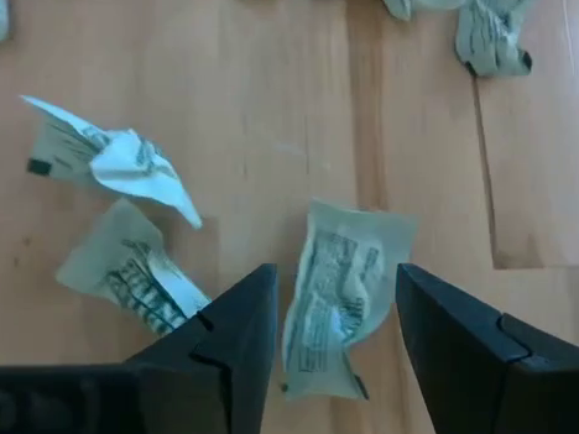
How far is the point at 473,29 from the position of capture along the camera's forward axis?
0.14m

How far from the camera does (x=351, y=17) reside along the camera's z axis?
140mm

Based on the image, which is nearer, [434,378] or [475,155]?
[434,378]

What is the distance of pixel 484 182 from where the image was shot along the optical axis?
132 millimetres

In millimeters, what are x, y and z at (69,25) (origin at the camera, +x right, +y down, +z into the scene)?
(-71, -62, 134)

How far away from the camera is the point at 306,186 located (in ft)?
0.42

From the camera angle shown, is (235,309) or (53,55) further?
(53,55)

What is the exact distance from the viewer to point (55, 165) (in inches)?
4.86

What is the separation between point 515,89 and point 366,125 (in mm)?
57

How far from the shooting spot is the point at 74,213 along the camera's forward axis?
12.3 cm

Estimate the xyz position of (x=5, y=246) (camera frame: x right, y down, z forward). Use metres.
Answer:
(-0.083, 0.009, 0.121)

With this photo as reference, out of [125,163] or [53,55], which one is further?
[53,55]

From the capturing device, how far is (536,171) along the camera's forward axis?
0.439ft

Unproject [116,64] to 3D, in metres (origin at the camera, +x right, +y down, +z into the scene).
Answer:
(-0.055, -0.049, 0.132)

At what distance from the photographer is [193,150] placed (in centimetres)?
12.9

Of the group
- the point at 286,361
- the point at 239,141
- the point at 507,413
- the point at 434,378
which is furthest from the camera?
the point at 239,141

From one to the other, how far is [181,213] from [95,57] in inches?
2.31

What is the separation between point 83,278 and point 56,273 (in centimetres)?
1.3

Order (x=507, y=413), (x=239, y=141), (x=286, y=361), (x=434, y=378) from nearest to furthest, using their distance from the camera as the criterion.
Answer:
(x=507, y=413) → (x=434, y=378) → (x=286, y=361) → (x=239, y=141)

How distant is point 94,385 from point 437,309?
0.07 metres

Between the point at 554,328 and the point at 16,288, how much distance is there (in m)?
0.16

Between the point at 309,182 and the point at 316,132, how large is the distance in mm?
17

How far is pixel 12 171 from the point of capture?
125 millimetres
